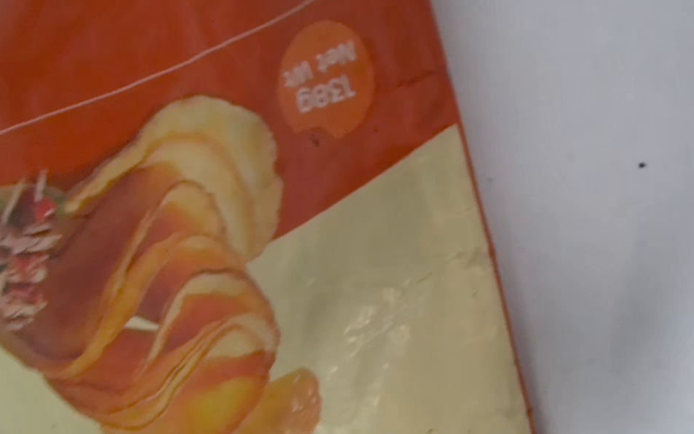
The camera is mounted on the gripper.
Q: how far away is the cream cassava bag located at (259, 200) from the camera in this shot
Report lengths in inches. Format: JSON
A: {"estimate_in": 5.8}
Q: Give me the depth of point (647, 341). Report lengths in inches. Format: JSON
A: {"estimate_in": 4.3}
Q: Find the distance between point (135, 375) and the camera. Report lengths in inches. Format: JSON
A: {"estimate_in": 6.8}
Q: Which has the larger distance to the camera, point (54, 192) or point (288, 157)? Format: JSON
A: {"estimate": "point (54, 192)"}
